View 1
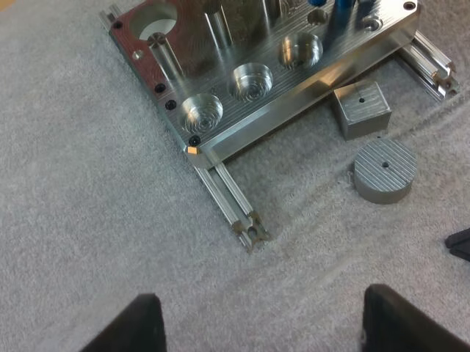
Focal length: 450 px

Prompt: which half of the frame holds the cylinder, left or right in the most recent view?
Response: Left.

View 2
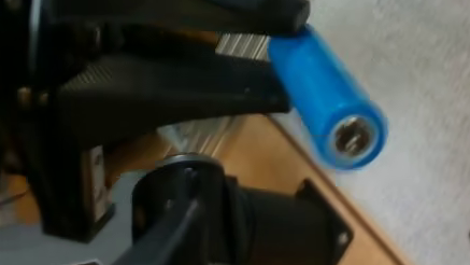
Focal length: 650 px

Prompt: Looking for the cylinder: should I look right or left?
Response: Right.

